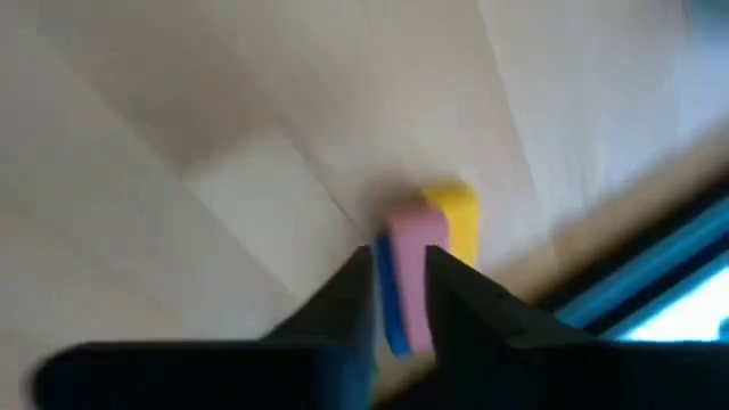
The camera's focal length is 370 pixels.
Question: For the next grasp on the pink block at <416, 244>, shift left or shift right? Answer in a sentence.
Answer: The pink block at <416, 244> is positioned to the gripper's right.

Question: what's the forward distance to the pink block at <416, 244> from the fingertips along the approach axis
(Unit: centimeters) Answer in a sentence.
Answer: The approach depth from the fingertips to the pink block at <416, 244> is about 6.1 centimeters.

